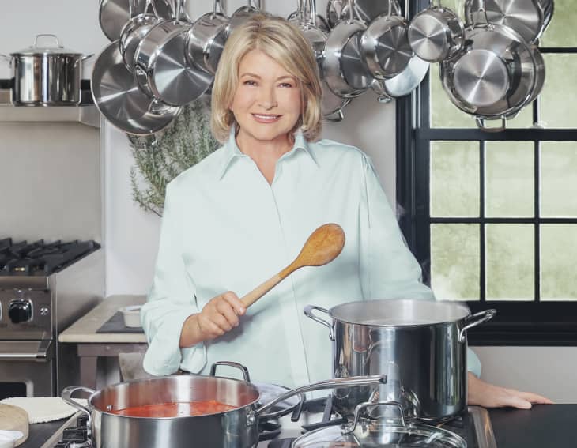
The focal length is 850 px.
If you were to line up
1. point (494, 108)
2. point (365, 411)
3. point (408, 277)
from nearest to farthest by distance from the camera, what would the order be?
1. point (365, 411)
2. point (408, 277)
3. point (494, 108)

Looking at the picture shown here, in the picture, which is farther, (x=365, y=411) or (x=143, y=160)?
(x=143, y=160)

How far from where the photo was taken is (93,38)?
3.17 m

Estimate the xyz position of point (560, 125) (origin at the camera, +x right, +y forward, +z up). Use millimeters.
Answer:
(1037, 3246, 376)

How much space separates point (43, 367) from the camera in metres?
2.66

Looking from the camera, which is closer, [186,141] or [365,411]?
[365,411]

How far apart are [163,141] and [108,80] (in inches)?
13.3

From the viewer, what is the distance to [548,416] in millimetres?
1398

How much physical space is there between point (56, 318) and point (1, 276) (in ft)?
0.69

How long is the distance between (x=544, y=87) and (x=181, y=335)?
2166 mm

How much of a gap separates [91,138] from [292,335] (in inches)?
69.6

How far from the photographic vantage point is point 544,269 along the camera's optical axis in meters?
3.31

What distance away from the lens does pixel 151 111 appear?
293 centimetres

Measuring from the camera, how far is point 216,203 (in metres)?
1.76

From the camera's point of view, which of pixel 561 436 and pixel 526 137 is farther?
pixel 526 137

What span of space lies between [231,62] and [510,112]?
2.75 ft

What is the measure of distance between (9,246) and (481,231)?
5.89ft

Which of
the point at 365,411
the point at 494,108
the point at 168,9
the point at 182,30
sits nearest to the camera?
the point at 365,411

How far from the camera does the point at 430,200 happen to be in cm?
330

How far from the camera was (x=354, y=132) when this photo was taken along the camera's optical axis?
125 inches

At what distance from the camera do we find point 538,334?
10.6 feet

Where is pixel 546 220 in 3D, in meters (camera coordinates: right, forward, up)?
(0.99, 3.29, 0.01)

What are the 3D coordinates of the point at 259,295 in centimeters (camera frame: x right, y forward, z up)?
(-5, 141, -12)
